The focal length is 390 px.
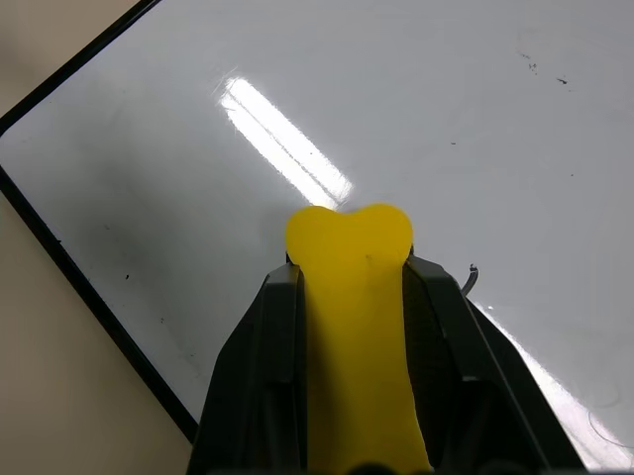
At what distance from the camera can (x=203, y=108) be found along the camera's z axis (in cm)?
13.0

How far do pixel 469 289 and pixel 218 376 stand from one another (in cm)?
8.0

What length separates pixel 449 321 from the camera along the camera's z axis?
0.069m

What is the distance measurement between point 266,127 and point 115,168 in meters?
0.051

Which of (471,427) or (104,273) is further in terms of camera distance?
(104,273)

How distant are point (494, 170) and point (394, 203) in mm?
34

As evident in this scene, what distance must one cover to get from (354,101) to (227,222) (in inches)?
2.27

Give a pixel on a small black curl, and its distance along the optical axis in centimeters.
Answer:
[473,280], 11.5 centimeters

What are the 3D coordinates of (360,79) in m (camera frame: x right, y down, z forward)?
(0.016, -0.053, 0.130)

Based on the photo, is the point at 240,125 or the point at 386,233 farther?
the point at 240,125

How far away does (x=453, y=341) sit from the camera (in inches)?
2.57

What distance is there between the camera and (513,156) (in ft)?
0.407

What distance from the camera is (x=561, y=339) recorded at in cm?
10.8

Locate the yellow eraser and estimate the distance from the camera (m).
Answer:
(352, 298), 0.090 m

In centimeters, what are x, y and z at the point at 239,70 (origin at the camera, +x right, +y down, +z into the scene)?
(-2.5, -5.7, 13.2)

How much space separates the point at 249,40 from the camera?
0.439ft

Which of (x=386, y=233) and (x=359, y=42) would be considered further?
(x=359, y=42)

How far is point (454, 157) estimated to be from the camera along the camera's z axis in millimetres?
125

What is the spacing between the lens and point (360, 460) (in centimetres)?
8.3
